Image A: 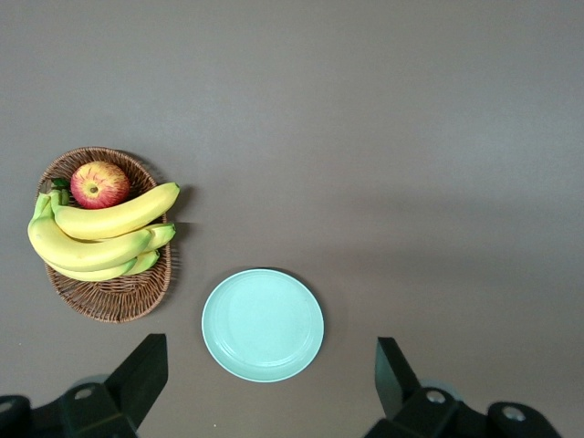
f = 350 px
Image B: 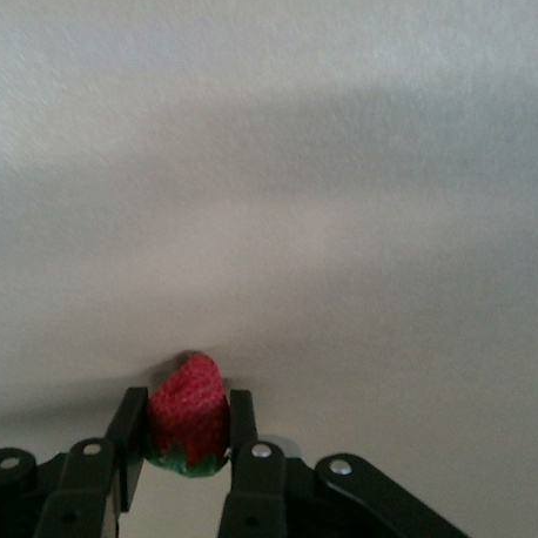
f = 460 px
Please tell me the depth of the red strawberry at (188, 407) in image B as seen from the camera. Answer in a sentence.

The camera is separated from the red strawberry at (188, 407) in image B by 14.2 centimeters.

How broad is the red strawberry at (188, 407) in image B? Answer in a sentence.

Width-wise, the red strawberry at (188, 407) in image B comes in at 2.6 centimeters.

